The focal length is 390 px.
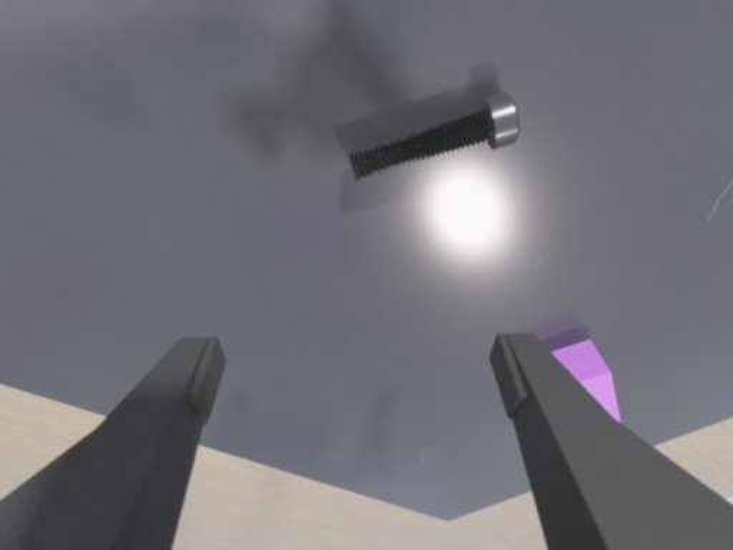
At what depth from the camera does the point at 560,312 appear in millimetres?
193

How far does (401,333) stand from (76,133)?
150 millimetres

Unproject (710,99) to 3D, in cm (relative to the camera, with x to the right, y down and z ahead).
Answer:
(11.3, -5.7, 12.8)

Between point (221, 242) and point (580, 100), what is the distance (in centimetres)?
13.6

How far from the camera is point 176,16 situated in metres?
0.105

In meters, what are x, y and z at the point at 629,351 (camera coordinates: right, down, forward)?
(0.147, 0.043, 0.218)

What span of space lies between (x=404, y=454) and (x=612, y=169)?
0.231 meters

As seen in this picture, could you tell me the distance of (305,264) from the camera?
0.163m

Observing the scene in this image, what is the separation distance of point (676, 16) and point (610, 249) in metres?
0.086

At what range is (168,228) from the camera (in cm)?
14.8

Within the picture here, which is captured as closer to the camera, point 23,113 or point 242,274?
point 23,113

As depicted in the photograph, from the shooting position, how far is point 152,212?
0.143 meters

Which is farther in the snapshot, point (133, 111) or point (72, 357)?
point (72, 357)

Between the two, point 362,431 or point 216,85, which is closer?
point 216,85

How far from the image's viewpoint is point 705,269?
0.588 feet

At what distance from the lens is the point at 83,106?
4.65 inches

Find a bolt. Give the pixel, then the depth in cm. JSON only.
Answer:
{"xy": [444, 138], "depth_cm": 12.0}

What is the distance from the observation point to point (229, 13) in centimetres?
10.5
